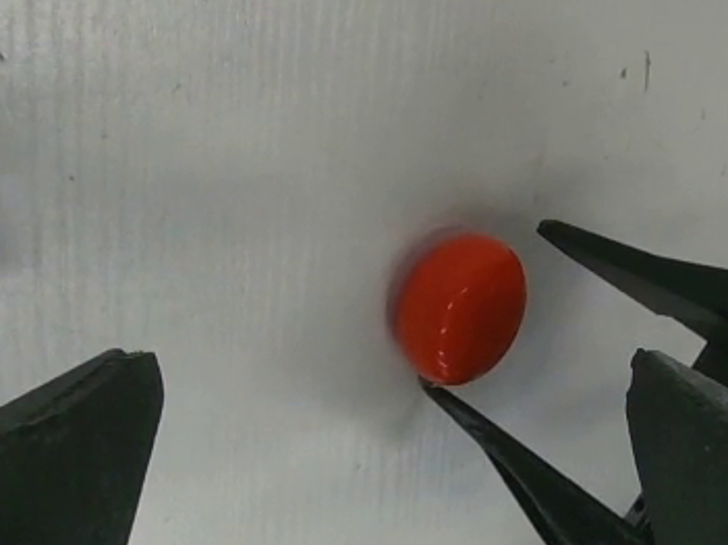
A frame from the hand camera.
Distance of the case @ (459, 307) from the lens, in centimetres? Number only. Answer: 24.8
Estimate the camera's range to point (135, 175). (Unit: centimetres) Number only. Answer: 18.3
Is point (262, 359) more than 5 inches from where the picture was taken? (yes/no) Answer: yes
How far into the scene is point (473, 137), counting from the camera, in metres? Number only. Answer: 0.253
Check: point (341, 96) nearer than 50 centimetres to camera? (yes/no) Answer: yes
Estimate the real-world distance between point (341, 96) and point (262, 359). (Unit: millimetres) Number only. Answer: 75
